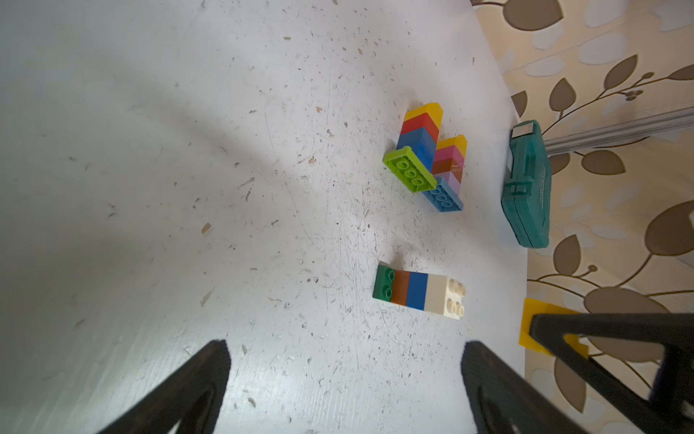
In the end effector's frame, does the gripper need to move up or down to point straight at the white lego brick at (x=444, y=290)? It's down.
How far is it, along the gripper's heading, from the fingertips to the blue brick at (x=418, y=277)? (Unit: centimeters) 11.7 cm ahead.
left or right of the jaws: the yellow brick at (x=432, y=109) I'm going with right.
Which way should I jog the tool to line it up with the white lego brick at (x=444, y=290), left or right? The answer is right.
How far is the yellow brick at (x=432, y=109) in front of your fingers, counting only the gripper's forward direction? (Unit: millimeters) About 242 mm along the axis.
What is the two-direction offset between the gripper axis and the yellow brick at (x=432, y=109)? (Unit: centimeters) Shift 10.2 cm to the right and 6.6 cm up.
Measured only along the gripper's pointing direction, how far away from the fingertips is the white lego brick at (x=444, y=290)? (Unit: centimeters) About 9.6 cm, forward only.
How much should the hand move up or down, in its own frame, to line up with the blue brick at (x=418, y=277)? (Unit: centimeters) The up/down offset of the blue brick at (x=418, y=277) from the tool axis, in the end effector's frame, is 6.3 cm down.
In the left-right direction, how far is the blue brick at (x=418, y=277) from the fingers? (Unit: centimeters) Should be 6.8 cm to the right.
